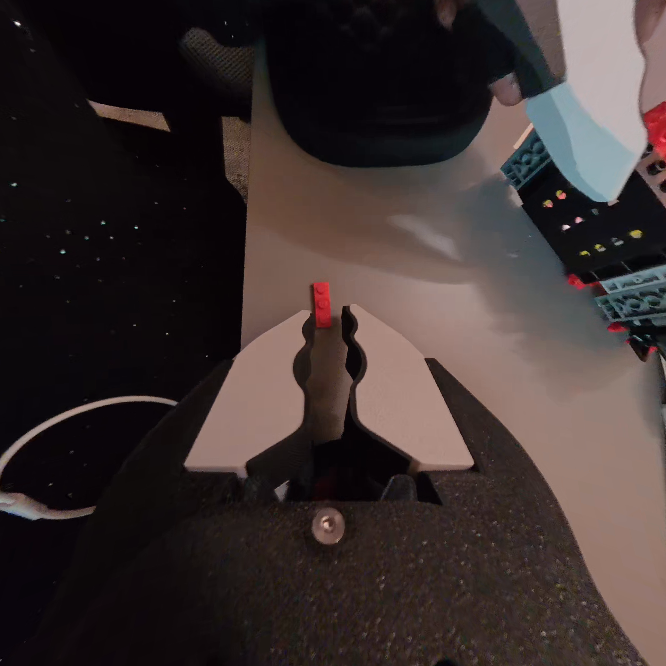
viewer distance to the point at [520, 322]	159 millimeters
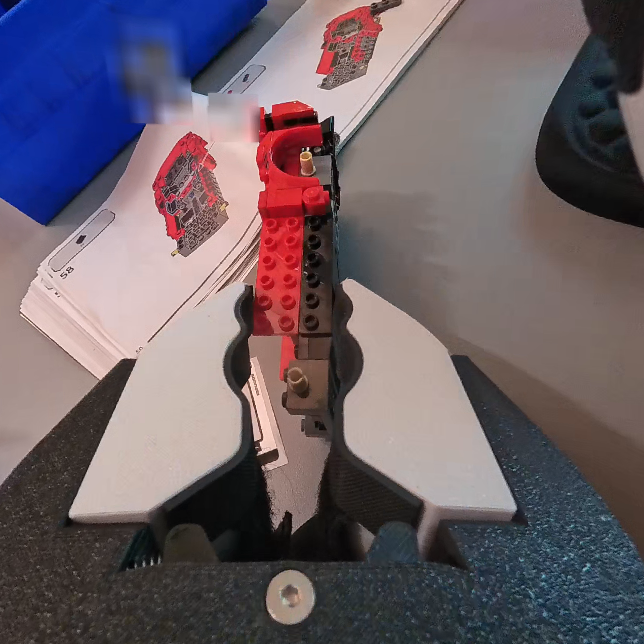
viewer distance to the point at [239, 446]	73 millimeters
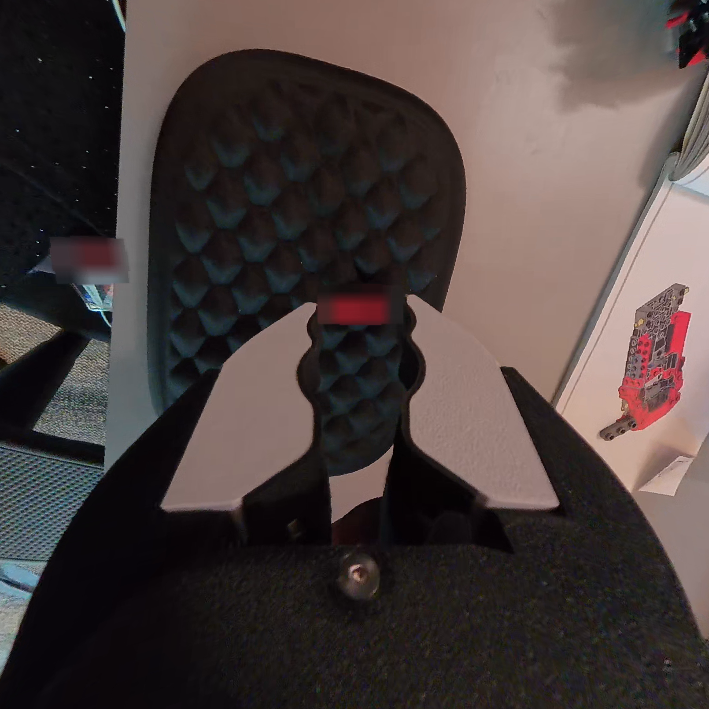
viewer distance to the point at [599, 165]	161 millimeters
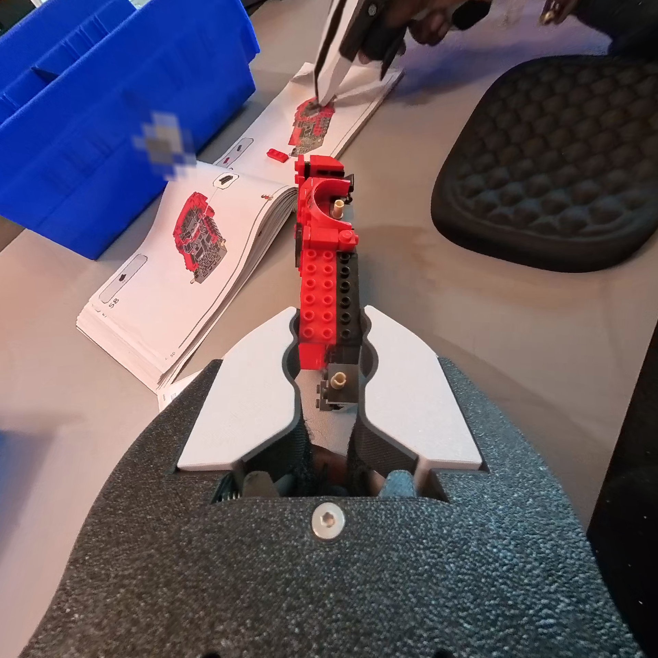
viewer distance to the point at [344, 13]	223 millimeters
